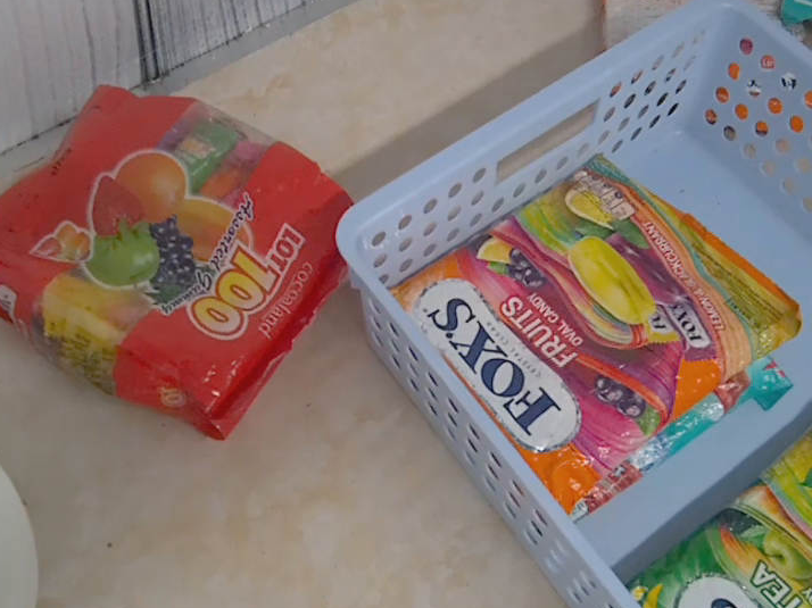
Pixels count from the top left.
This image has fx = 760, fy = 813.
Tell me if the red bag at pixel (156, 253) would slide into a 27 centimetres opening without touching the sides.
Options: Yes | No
Yes
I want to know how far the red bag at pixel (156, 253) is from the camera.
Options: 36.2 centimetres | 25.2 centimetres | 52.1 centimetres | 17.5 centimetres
36.2 centimetres
